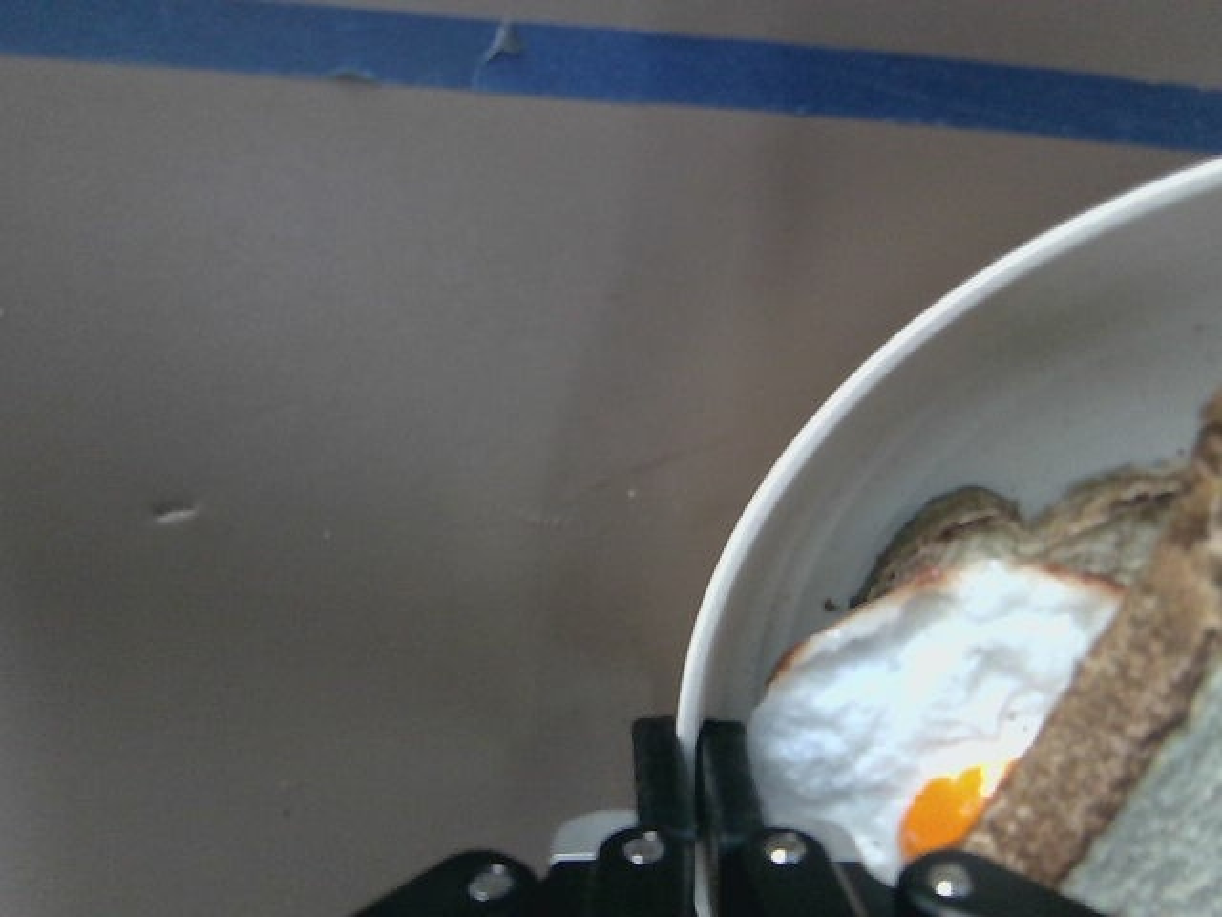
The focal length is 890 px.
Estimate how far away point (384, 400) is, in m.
0.144
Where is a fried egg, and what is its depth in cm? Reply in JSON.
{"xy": [892, 721], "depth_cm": 15.0}
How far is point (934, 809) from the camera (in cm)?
15.3
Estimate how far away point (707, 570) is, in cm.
15.9
